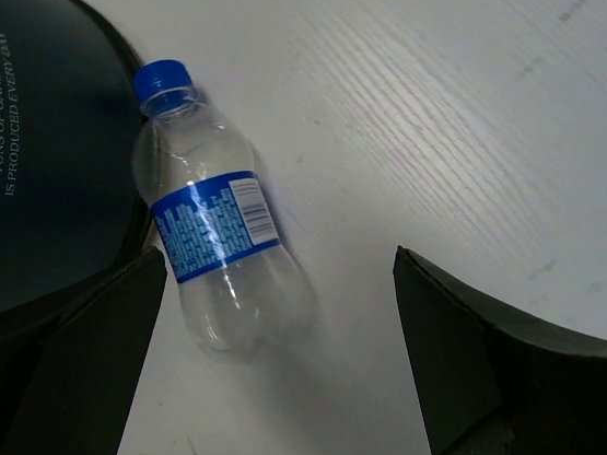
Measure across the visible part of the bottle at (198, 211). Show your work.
Physical size ≈ 5.4 cm
Opposite edges: (157, 229), (259, 186)
Size in the image = √((259 - 157)² + (229 - 186)²) = 111 px
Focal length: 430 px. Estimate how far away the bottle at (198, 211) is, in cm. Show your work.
Depth = focal length × physical size / size in the image = 430 × 5.4 / 111 = 20.9 cm
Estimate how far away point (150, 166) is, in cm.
21.2
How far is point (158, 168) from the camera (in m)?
0.21
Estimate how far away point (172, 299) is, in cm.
26.6
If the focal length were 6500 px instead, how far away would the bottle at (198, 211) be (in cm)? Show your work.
Depth = focal length × physical size / size in the image = 6500 × 5.4 / 111 = 316.2 cm
